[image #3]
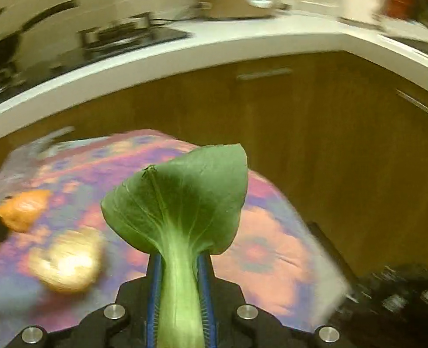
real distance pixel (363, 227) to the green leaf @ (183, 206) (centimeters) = 82.4
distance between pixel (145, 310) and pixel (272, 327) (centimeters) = 4.0
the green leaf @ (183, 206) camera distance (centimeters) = 10.5
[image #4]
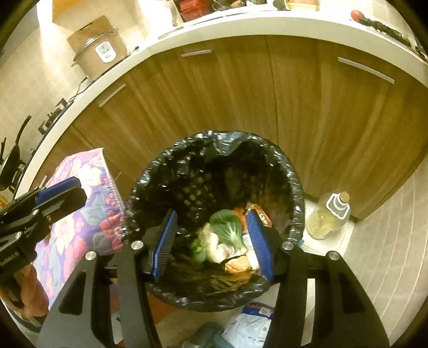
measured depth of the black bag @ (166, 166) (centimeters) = 29.4
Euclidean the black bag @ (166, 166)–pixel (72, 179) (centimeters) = 18.1
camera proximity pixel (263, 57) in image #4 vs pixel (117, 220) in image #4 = pixel (117, 220) in image #4
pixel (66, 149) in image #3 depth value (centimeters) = 43.8
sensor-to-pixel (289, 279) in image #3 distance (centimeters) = 21.5
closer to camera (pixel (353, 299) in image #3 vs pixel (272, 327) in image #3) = pixel (272, 327) in image #3
